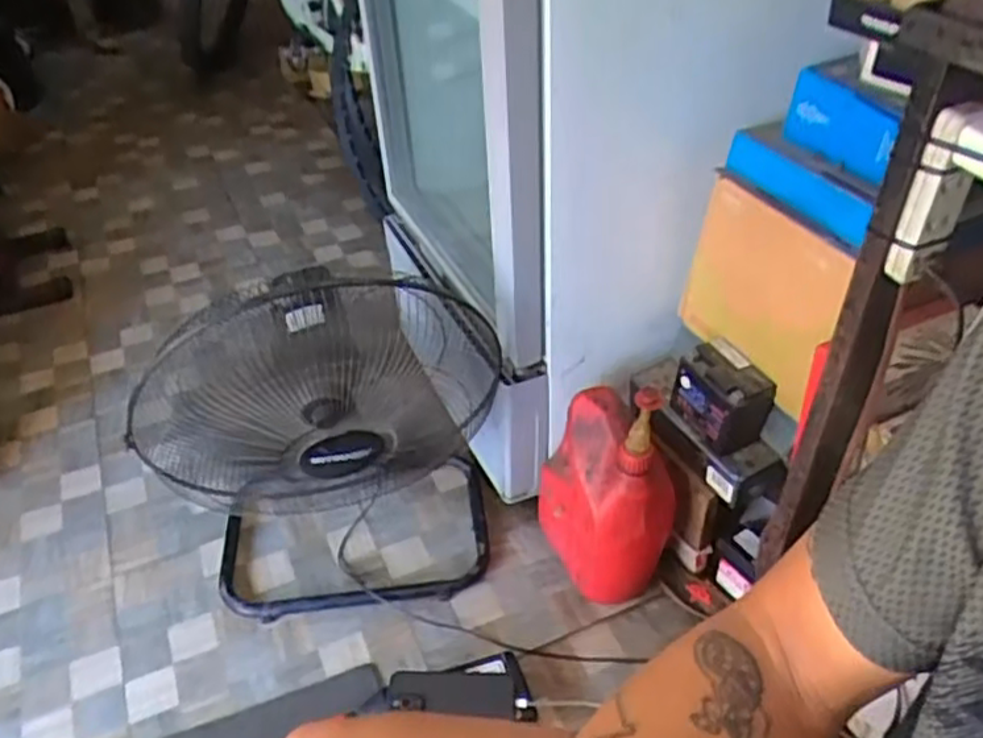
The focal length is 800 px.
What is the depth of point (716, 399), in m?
1.04
